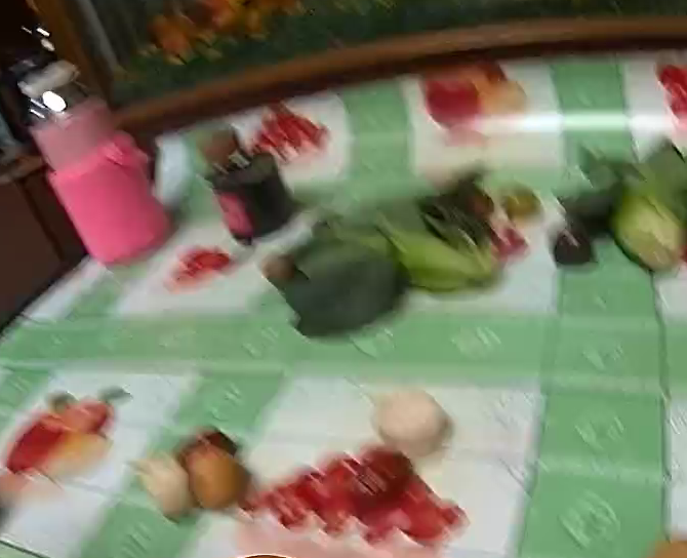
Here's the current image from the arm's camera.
The depth gap between pixel (629, 258) and the farther pixel (220, 278) is 0.10 m.
As far as I can tell, pixel (377, 16) is 1.25 m from the camera.
Measured point to point, pixel (237, 319) and pixel (247, 535) are 0.18 m apart.
Pixel (678, 491) lies at a distance from pixel (220, 278) of about 0.35 m.
Measured from the camera, pixel (678, 491) is 0.22 m away.
Pixel (110, 308) appears at a camera distance of 0.48 m.
